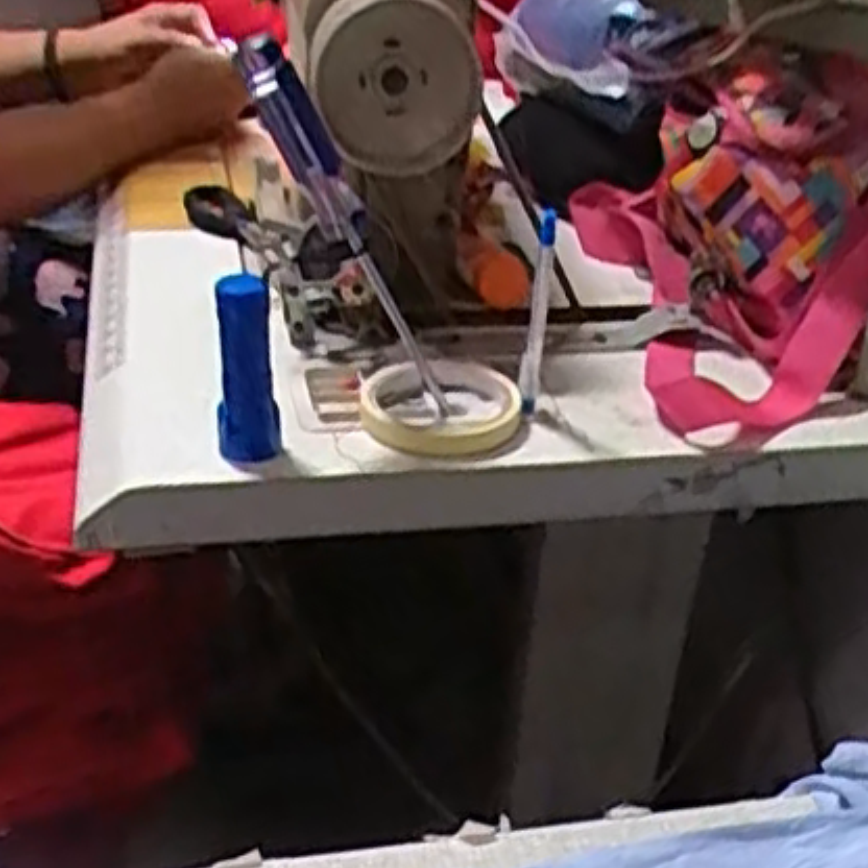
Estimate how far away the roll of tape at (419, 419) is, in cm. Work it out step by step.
Opposite edges: (358, 409), (522, 409)
Real span ≈ 9.5 cm
Span in the image = 522 - 358 = 164 px
Focal length ≈ 1230 px
Distance = focal length * real span / span in the image = 1230 * 9.5 / 164 = 71.2 cm
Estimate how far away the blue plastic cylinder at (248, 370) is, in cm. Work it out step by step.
Opposite edges: (235, 273), (251, 468)
Real span ≈ 10.1 cm
Span in the image = sqrt((251 - 235)^2 + (468 - 273)^2) = 196 px
Distance = focal length * real span / span in the image = 1230 * 10.1 / 196 = 63.4 cm
